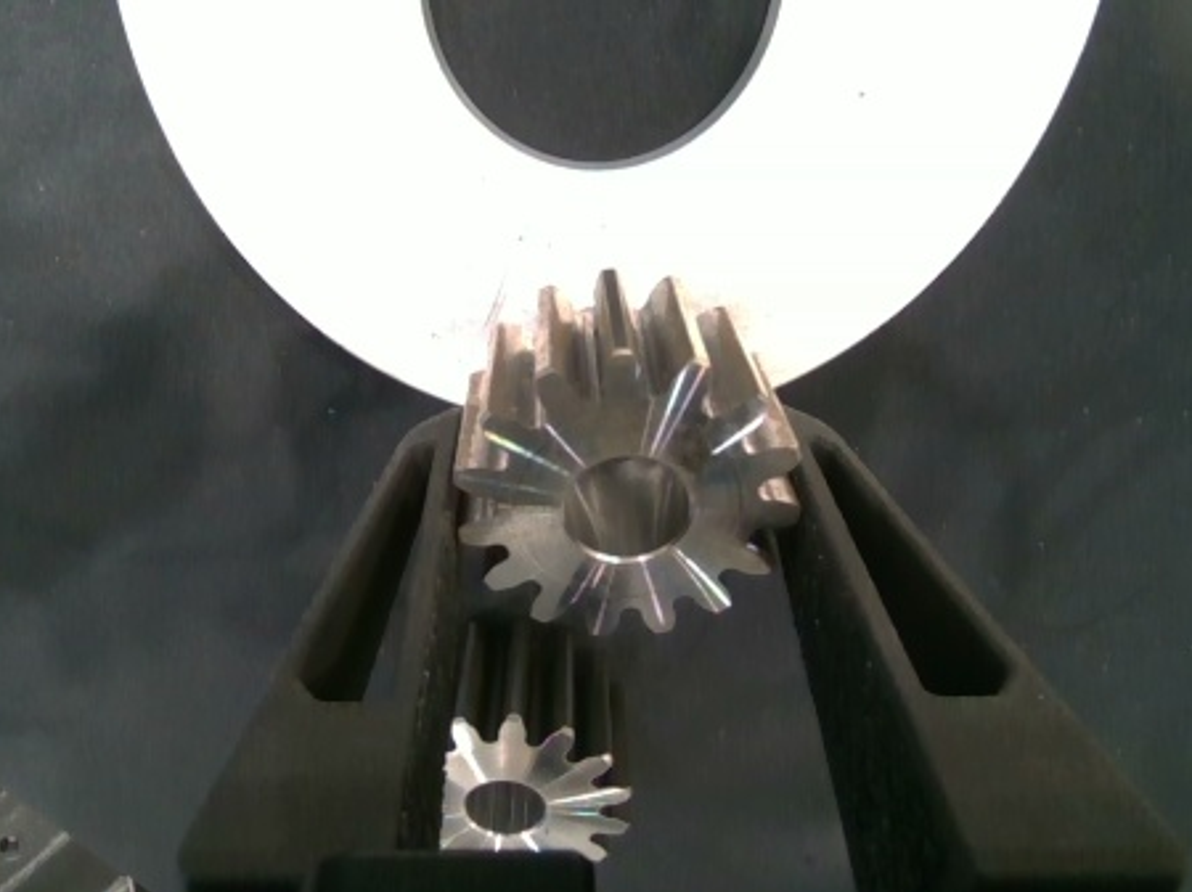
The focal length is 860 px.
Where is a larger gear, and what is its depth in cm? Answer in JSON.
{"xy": [623, 440], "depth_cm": 9.9}
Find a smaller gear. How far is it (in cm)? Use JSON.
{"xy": [525, 795], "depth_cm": 16.8}
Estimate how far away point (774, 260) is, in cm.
13.6
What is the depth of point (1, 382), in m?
0.160
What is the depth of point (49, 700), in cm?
19.9
